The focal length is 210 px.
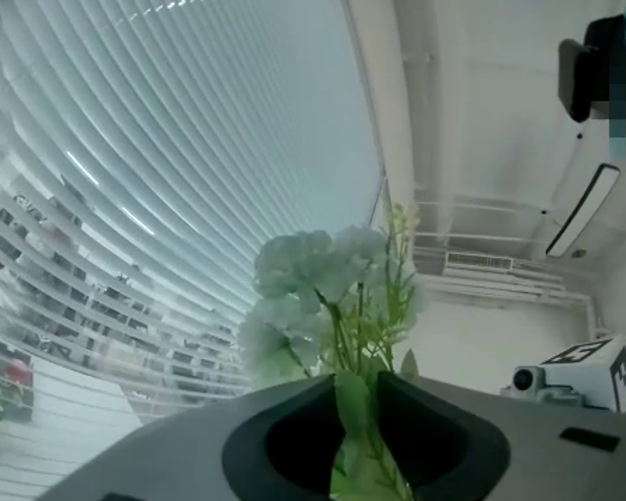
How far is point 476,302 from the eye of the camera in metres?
2.659

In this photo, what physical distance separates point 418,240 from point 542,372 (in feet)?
11.279

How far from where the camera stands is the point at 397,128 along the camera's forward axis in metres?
1.489

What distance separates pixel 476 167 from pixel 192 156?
2.714 meters

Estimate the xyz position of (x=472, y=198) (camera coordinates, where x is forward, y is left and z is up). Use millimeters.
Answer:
(2216, -1987, 737)

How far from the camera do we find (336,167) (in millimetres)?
703

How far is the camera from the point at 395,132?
141.7cm

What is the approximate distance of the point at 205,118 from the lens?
308 millimetres

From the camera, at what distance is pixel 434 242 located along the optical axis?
3007 mm

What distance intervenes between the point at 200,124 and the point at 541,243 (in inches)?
147.79

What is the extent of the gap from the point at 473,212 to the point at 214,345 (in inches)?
123.13

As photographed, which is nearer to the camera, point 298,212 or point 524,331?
point 298,212

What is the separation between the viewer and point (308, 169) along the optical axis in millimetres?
567

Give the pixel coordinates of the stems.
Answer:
(365,441)

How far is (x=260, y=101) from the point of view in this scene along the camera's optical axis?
39.6cm

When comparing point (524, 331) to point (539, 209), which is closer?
point (539, 209)

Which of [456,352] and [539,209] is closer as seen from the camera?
[539,209]

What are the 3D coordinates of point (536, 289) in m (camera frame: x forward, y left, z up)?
(1.931, -3.140, -0.474)
